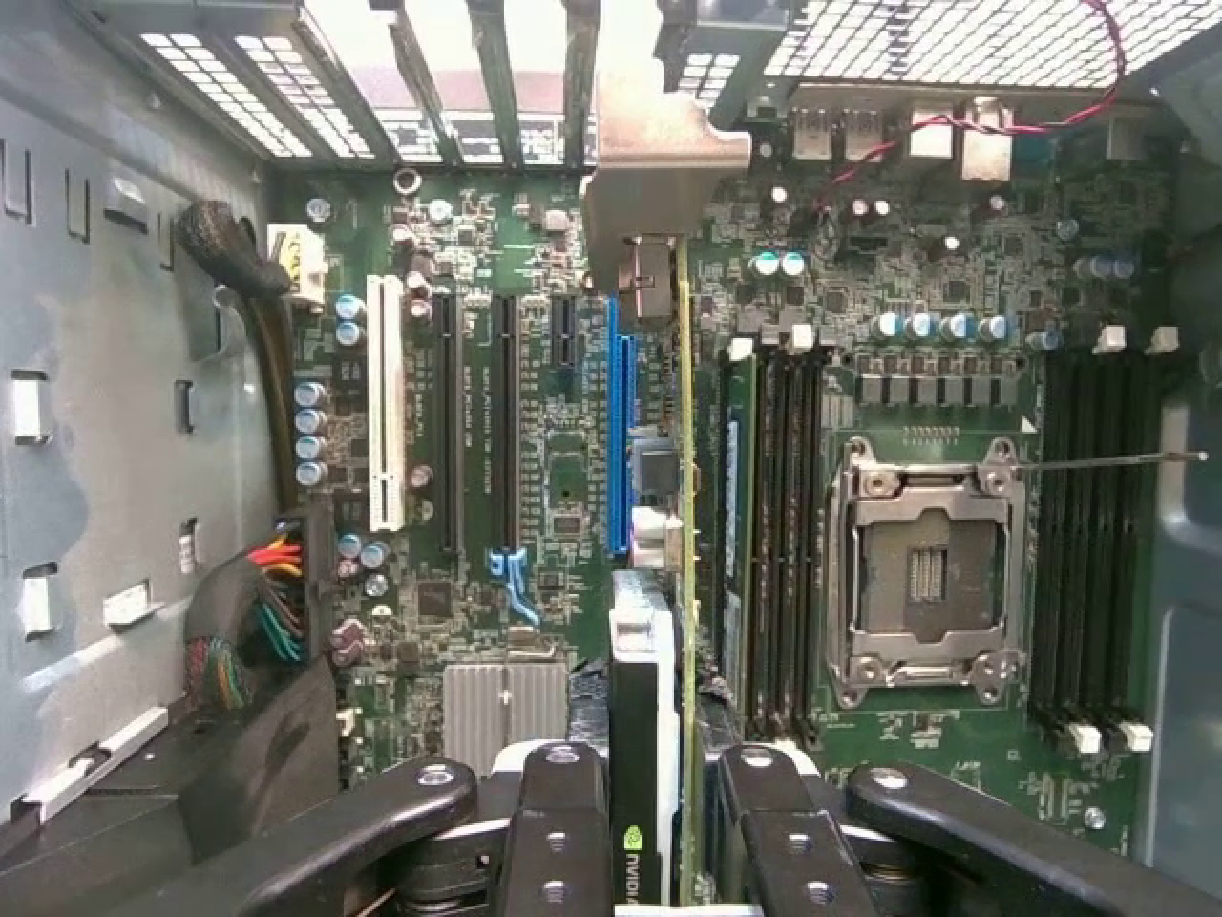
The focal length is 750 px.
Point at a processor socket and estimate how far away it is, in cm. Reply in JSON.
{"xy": [923, 535], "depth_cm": 27.9}
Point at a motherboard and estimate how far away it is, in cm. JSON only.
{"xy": [919, 600], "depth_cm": 28.1}
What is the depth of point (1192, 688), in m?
0.272
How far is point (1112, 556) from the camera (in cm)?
28.5
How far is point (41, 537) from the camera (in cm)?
14.8
